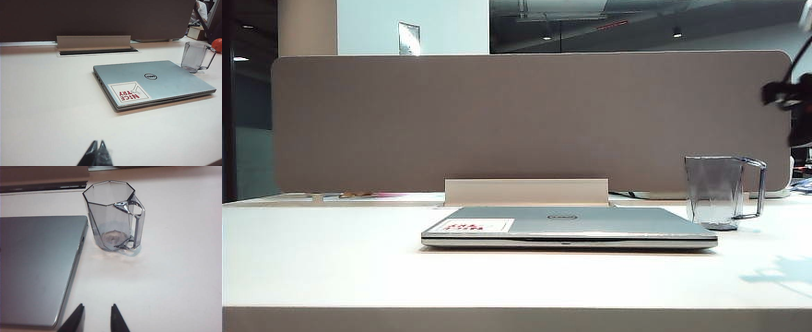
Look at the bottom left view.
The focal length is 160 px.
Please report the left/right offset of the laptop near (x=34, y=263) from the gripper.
123mm left

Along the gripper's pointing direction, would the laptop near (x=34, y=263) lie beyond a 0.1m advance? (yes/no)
yes

